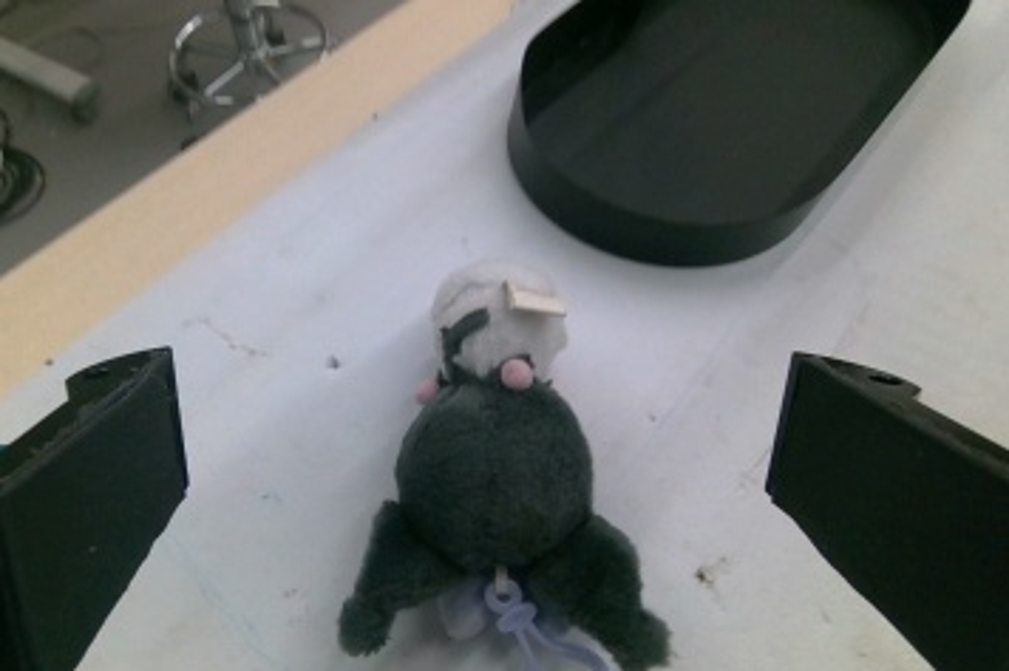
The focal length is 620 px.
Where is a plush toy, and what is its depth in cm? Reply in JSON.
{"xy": [491, 516], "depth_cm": 17.3}
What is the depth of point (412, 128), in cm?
32.1
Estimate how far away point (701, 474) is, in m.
0.226
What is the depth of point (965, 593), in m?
0.065
